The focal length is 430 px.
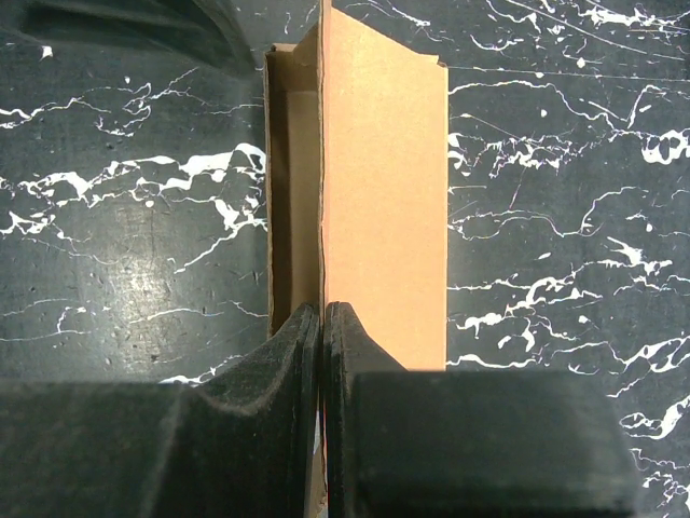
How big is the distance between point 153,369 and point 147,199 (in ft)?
0.34

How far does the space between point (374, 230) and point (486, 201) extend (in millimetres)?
143

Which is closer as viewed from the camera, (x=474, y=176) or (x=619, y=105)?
(x=474, y=176)

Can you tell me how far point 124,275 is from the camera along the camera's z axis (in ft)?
0.82

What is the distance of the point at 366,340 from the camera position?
0.10m

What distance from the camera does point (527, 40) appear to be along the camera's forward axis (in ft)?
0.97

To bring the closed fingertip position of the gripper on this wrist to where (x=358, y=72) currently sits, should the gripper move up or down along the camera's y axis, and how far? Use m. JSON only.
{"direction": "up", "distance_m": 0.096}

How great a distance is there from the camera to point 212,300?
260 mm

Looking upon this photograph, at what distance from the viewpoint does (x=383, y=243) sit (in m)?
0.19

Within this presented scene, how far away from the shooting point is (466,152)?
0.29 metres

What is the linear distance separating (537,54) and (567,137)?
63mm

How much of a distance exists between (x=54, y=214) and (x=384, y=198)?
19.0 cm

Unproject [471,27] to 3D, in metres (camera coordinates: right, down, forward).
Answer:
(0.086, -0.160, 0.286)

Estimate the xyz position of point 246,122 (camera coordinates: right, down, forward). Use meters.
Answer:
(-0.061, -0.086, 0.258)

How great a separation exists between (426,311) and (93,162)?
0.20 m

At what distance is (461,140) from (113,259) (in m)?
0.23

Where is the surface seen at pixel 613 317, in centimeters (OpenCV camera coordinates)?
(20.7, 4.2, 32.4)

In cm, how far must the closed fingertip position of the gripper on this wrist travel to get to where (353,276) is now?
3.2

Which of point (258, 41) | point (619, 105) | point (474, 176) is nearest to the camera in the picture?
point (258, 41)

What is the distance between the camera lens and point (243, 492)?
59 millimetres

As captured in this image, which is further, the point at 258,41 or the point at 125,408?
the point at 258,41

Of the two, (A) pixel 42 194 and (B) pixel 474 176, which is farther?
(B) pixel 474 176

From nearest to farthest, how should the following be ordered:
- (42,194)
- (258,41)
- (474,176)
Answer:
(42,194)
(258,41)
(474,176)

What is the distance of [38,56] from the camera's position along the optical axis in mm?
233

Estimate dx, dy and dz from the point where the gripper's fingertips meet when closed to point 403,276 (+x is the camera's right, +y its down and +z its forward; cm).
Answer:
(3.5, -1.0, 5.1)

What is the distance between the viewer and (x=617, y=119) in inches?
12.38

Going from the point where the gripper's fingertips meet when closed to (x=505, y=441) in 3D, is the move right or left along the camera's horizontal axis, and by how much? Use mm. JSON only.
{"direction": "right", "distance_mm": 20}
